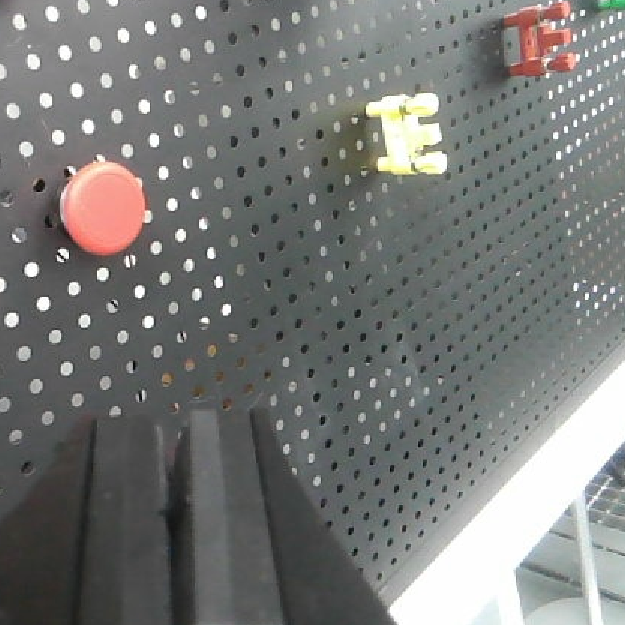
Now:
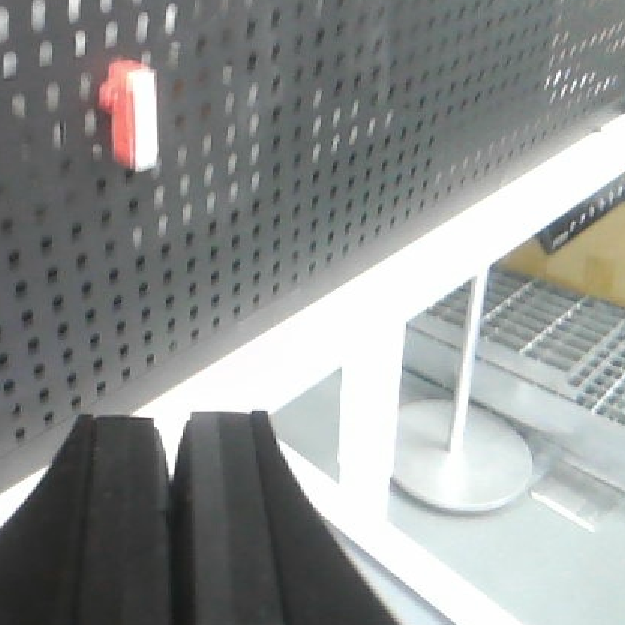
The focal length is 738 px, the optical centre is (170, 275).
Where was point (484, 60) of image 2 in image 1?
[509, 329]
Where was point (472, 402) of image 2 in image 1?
[605, 595]
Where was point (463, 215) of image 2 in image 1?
[531, 461]
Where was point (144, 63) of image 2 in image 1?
hidden
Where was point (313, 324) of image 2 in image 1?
[412, 612]
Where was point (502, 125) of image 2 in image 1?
[544, 373]
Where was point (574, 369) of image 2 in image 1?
out of view
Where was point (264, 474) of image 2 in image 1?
on the gripper
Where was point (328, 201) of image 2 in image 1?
[398, 493]
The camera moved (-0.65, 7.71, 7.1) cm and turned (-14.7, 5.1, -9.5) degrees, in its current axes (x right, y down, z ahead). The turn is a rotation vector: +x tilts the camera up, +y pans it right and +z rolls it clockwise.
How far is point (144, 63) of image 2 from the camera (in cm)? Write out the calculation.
Match in image 1: hidden, so can't triangulate
Depth ≈ 32.6 cm
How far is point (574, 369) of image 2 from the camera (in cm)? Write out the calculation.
Match in image 1: out of view, so can't triangulate
Depth ≈ 133.4 cm
